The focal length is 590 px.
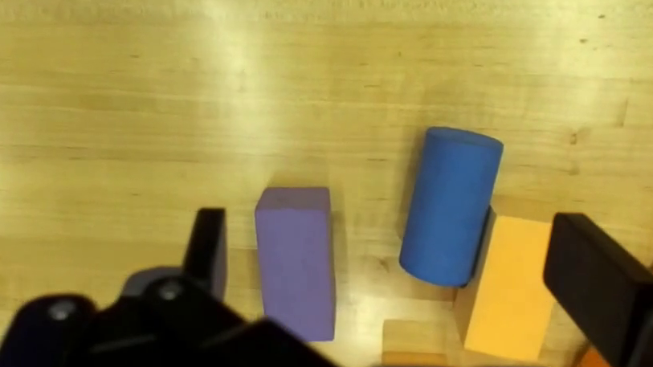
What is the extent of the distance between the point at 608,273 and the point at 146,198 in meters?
0.266

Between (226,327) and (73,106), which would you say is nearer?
(226,327)

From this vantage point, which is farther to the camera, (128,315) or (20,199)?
(20,199)

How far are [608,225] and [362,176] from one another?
0.442 feet

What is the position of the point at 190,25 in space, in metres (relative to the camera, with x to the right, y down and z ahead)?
(-0.073, -0.085, 0.311)

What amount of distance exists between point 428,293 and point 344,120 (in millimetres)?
113

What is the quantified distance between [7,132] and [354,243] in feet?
0.702

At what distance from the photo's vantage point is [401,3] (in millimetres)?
303

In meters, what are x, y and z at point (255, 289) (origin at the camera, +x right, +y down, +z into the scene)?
(-0.043, 0.064, 0.356)

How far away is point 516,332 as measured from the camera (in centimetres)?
31.2

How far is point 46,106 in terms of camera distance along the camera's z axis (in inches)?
12.92

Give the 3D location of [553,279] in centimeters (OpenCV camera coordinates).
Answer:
(6.0, 2.5, 16.3)

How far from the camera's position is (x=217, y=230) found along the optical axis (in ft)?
0.457

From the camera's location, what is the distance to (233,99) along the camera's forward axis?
322mm

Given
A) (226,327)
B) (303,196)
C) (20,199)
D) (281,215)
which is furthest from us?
(20,199)

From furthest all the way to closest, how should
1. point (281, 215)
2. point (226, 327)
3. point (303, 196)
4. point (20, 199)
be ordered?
1. point (20, 199)
2. point (303, 196)
3. point (281, 215)
4. point (226, 327)

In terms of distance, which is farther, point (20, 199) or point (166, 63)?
point (20, 199)

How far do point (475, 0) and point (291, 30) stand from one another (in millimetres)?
94

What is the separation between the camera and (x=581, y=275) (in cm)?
14.8

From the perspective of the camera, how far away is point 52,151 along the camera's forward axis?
33.6cm

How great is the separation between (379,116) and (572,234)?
179 millimetres

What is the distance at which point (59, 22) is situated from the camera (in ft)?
1.028

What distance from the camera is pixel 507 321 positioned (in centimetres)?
31.0
